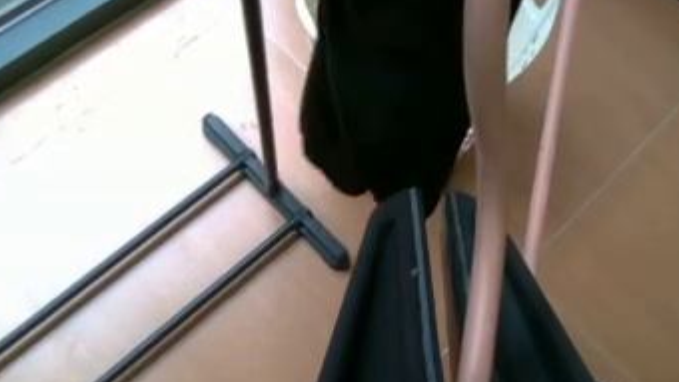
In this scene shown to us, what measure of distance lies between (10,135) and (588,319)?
3.829ft

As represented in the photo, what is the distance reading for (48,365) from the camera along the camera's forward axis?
1121mm

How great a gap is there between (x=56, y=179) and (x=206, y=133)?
11.50 inches

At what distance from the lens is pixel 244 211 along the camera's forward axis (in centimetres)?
125.5

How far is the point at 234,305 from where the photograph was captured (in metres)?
1.178

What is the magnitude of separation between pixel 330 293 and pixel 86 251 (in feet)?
1.478

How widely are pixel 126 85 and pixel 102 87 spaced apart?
0.047 metres

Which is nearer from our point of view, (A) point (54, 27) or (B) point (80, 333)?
(B) point (80, 333)

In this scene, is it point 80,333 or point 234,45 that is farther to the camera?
point 234,45

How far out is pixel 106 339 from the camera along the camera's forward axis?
1.143 m

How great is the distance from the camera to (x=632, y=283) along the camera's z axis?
1.224 metres

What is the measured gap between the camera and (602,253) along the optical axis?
124.9 cm

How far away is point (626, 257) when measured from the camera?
1248mm

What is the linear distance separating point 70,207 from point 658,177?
3.843ft

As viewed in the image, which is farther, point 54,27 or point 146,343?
point 54,27

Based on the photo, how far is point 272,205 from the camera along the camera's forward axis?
4.143 ft

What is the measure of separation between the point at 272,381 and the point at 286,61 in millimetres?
671

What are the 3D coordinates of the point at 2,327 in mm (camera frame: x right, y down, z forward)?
(-583, 238, 1147)

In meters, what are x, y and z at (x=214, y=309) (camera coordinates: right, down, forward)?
(-0.224, 0.213, 1.173)

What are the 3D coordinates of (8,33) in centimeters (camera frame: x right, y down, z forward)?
(-66.4, -31.4, 137.7)

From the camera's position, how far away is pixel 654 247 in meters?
1.259
